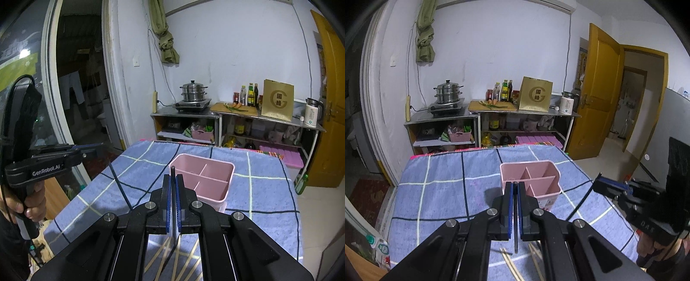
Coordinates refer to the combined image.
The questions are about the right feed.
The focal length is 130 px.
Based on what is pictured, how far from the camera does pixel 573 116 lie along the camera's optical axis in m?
1.324

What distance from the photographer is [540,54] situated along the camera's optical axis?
1298 millimetres

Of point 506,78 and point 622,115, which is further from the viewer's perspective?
point 622,115

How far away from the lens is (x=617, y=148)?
2.475 meters

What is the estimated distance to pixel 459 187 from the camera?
1.346 ft

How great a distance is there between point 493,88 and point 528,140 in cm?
74.1

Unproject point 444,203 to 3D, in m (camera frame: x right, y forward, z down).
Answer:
(-0.223, 0.349, 0.161)

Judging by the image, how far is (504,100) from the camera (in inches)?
58.12

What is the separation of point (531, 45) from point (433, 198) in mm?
1726

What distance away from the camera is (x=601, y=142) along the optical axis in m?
1.886

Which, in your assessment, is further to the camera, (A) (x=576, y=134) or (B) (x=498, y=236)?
(A) (x=576, y=134)

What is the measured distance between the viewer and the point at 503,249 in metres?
0.262

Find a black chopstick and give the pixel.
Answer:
(515, 242)

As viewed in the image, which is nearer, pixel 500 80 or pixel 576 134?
pixel 500 80

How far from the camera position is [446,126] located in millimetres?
1193

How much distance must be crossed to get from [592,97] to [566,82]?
1.405ft

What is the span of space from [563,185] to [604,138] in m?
1.927

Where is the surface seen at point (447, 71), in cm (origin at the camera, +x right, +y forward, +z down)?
(-77.9, 116.1, -90.7)
